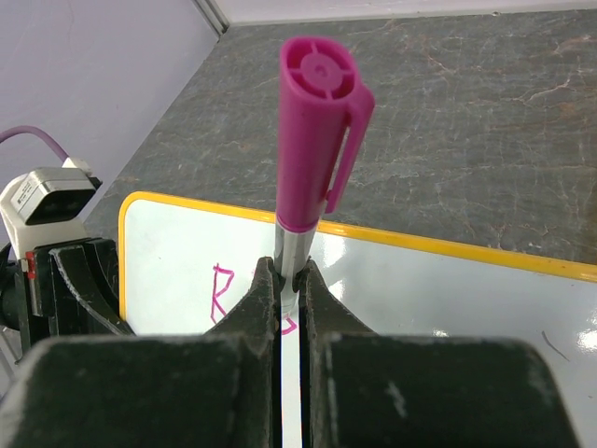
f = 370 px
Q: Could you estimate how far point (533, 231) is from the camera?
A. 31 cm B. 18 cm
A: A. 31 cm
Q: Depth reading at point (267, 62)?
A. 37 cm B. 62 cm
A: B. 62 cm
Q: Does the gap between the lens and point (22, 74) exceed 30 cm?
A. Yes B. No
A: A. Yes
Q: Point (261, 104): how much farther than point (536, 324)?
A. 43 cm B. 22 cm C. 12 cm
A: A. 43 cm
Q: distance camera point (20, 279)
A. 50 cm B. 14 cm C. 26 cm
A: C. 26 cm
Q: Measure point (261, 104) to point (227, 146), straight line.
A. 4 cm B. 9 cm
A: B. 9 cm
Q: Find the distance between point (267, 62) and point (533, 231).
A. 84 cm B. 49 cm
A: B. 49 cm
